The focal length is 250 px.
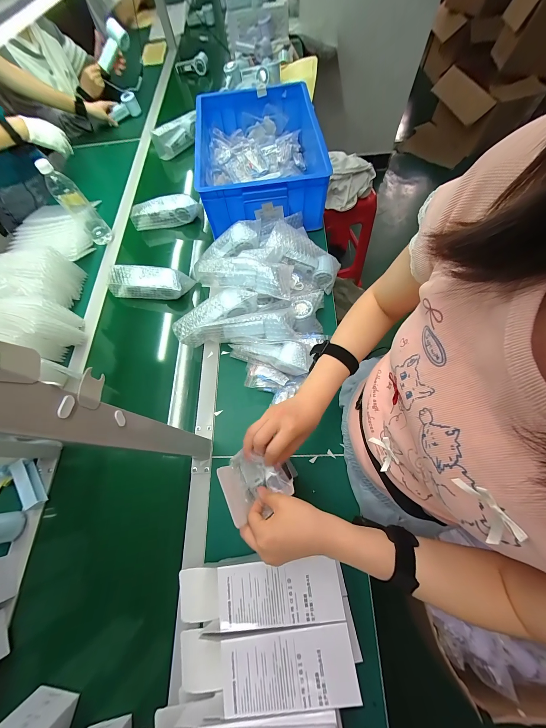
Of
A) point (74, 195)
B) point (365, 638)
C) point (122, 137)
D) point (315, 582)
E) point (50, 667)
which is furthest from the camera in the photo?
point (122, 137)

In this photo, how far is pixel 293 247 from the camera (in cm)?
61.3

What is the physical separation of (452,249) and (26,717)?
30.74 inches

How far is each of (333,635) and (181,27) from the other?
2.358 m

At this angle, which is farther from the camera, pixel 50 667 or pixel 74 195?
pixel 74 195

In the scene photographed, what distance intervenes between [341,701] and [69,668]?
54.5cm

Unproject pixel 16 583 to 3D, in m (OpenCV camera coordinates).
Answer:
(-0.472, 0.406, 0.462)

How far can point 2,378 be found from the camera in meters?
0.152

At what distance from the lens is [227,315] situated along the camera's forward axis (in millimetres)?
573

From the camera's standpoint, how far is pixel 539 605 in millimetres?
204

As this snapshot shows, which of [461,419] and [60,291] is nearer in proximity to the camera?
[461,419]

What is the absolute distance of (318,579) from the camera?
32.9 cm

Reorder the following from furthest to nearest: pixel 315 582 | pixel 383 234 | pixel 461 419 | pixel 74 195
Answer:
pixel 383 234
pixel 74 195
pixel 315 582
pixel 461 419

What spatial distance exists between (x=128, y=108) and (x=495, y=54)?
86.42 inches

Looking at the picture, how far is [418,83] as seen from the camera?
1.810 meters

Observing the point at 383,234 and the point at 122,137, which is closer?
the point at 122,137

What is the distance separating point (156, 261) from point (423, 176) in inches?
85.69

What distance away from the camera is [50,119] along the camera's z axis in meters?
0.969

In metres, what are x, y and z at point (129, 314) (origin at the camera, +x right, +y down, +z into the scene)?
(-0.513, -0.177, 0.898)

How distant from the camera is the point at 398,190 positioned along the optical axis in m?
1.838

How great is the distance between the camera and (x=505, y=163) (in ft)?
0.576

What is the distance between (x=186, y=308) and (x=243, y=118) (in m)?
0.665

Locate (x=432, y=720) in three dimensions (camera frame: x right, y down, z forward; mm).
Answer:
(690, 1537, 1081)
